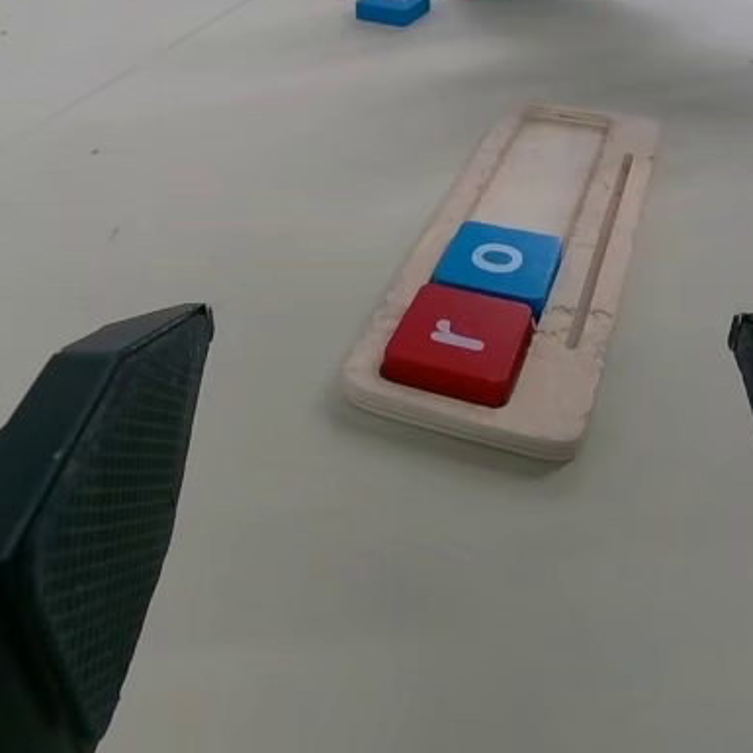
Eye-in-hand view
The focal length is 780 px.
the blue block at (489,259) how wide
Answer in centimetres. The blue block at (489,259) is approximately 3.2 cm in width.
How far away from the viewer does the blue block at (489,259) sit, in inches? The camera is separated from the blue block at (489,259) by 8.6 in.
